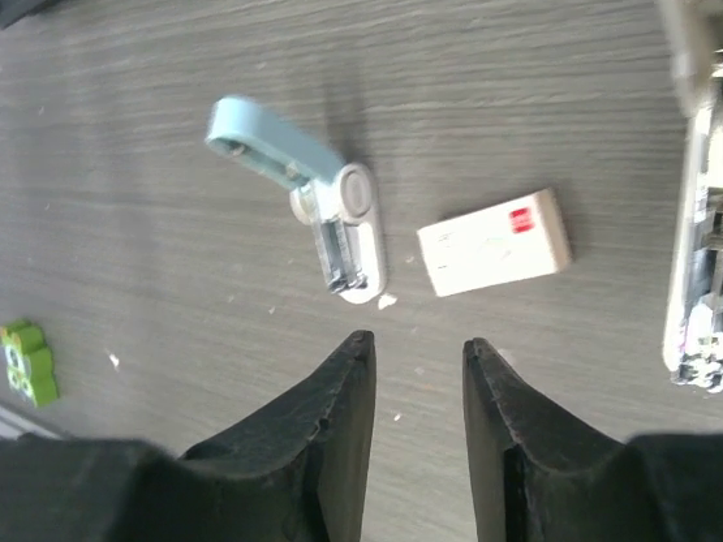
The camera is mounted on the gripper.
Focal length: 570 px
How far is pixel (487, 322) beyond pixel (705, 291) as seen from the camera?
7.5 centimeters

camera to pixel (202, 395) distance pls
39.6 centimeters

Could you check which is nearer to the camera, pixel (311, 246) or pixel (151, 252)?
Pixel (311, 246)

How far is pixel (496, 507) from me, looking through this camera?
7.5 centimeters

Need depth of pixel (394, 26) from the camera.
23.4 centimeters

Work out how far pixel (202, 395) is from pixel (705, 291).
32.5 centimeters

